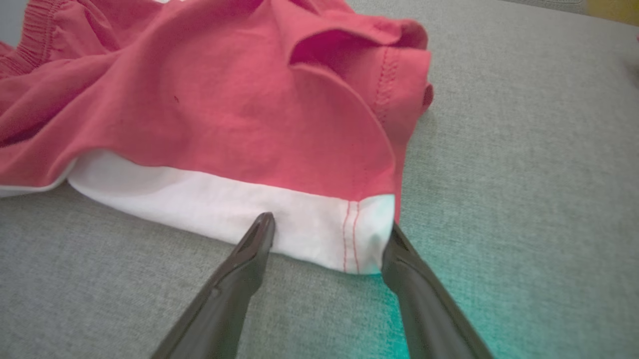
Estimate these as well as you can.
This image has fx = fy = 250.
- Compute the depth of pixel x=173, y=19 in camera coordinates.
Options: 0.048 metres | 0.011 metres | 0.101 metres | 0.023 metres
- 0.101 metres
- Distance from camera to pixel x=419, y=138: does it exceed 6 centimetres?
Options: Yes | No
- Yes
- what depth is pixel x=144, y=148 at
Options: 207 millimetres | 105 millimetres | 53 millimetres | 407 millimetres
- 105 millimetres
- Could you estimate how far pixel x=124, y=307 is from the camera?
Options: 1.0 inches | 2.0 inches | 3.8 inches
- 3.8 inches
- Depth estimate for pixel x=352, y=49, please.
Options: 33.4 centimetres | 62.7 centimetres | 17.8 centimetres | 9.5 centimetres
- 9.5 centimetres
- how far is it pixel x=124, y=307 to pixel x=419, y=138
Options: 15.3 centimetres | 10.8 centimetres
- 15.3 centimetres
